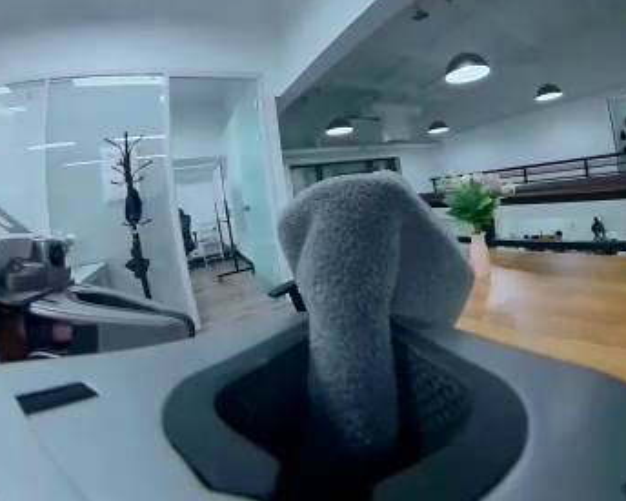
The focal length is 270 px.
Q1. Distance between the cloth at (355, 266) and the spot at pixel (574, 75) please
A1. approx 6.09 metres

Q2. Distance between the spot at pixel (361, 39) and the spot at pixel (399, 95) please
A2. approx 3.82 metres

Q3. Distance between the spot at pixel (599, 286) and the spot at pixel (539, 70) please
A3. approx 5.31 metres

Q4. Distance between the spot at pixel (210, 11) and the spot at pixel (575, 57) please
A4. approx 5.57 metres

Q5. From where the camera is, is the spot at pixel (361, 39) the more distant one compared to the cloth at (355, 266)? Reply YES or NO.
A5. YES.

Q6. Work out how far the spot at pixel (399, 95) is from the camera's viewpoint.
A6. 4.71 metres, roughly.

